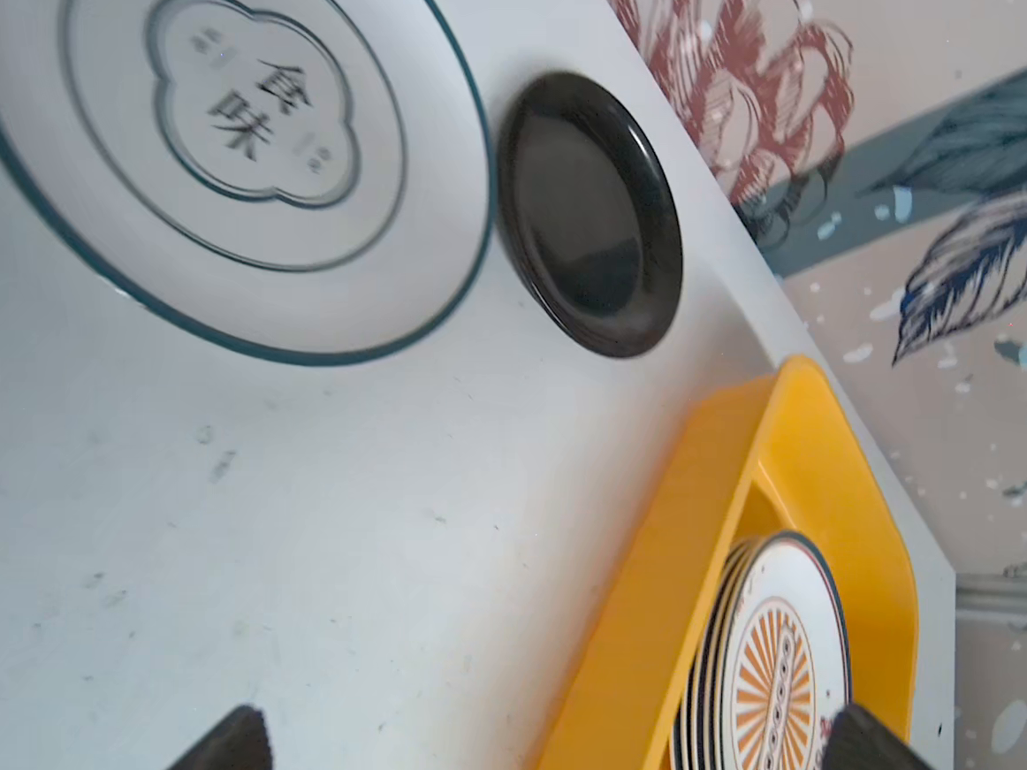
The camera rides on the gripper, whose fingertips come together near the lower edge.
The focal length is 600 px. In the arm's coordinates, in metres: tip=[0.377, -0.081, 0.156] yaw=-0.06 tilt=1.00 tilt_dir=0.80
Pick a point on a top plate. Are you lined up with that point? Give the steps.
Top plate: pixel (219, 81)
Going straight down, the gripper lands at: (229, 636)
Gap right in the picture ~ -0.023 m
Gap up in the picture ~ 0.179 m
Picture right, in the arm's axes = (cos(yaw), sin(yaw)) = (cos(-0.06), sin(-0.06)) = (0.998, -0.060)
Picture up, in the arm's axes = (-sin(yaw), cos(yaw)) = (0.060, 0.998)
Move = gap right * picture right + gap up * picture up = -0.023 * (0.998, -0.060) + 0.179 * (0.060, 0.998) = (-0.012, 0.180) m
Goal = tip + move = (0.377, -0.081) + (-0.012, 0.180) = (0.365, 0.099) m
Length of the move = sqrt((-0.012)**2 + 0.180**2) = 0.180 m
Lined up (within 0.02 m)? 0.180 >= 0.02, so no
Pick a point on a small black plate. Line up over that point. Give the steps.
Small black plate: pixel (589, 228)
Going straight down, the gripper lands at: (229, 636)
Gap right in the picture ~ 0.169 m
Gap up in the picture ~ 0.190 m
Picture right, in the arm's axes = (cos(yaw), sin(yaw)) = (cos(-0.06), sin(-0.06)) = (0.998, -0.060)
Picture up, in the arm's axes = (-sin(yaw), cos(yaw)) = (0.060, 0.998)
Move = gap right * picture right + gap up * picture up = 0.169 * (0.998, -0.060) + 0.190 * (0.060, 0.998) = (0.180, 0.179) m
Goal = tip + move = (0.377, -0.081) + (0.180, 0.179) = (0.557, 0.098) m
Length of the move = sqrt(0.180**2 + 0.179**2) = 0.254 m
Lined up to begin with (within 0.02 m)? 0.254 >= 0.02, so no
